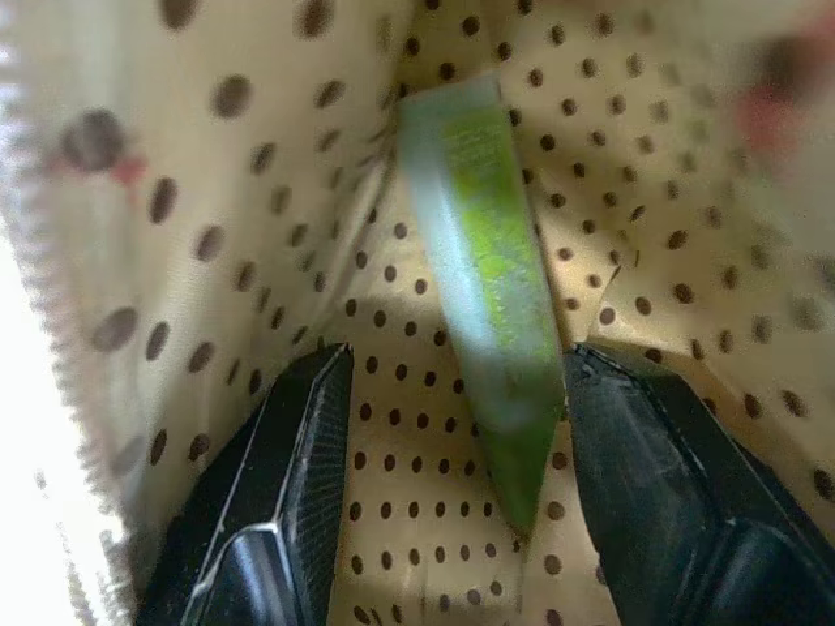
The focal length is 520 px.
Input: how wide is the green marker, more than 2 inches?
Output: no
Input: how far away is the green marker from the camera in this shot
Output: 4 inches
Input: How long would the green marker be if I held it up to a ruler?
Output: 3 inches
